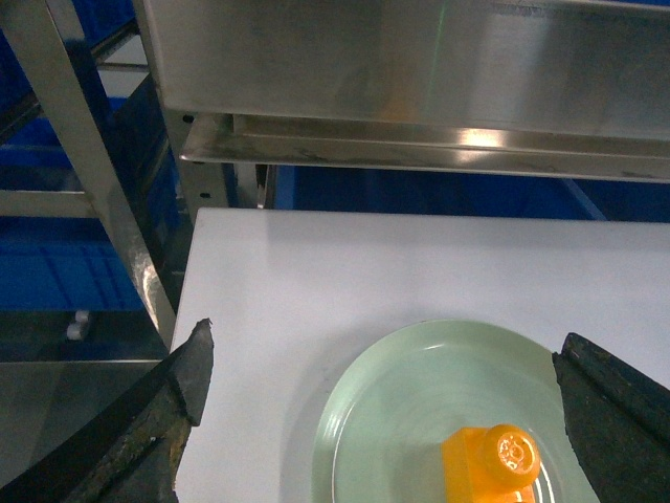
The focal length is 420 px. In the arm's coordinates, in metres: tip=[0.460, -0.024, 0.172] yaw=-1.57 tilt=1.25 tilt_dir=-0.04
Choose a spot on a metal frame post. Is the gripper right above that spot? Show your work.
Metal frame post: pixel (84, 157)
Spot straight below the gripper: (337, 498)
Offset right in the image ~ -0.232 m
Offset up in the image ~ 0.282 m
Image right, in the arm's axes = (cos(yaw), sin(yaw)) = (cos(-1.57), sin(-1.57)) = (0.001, -1.000)
Image up, in the arm's axes = (-sin(yaw), cos(yaw)) = (1.000, 0.001)
Move = offset right * image right + offset up * image up = -0.232 * (0.001, -1.000) + 0.282 * (1.000, 0.001) = (0.282, 0.232) m
Target = tip + move = (0.460, -0.024) + (0.282, 0.232) = (0.742, 0.208) m
Distance to move = sqrt(0.282**2 + 0.232**2) = 0.365 m
Lined up (within 0.02 m)? 0.365 >= 0.02, so no
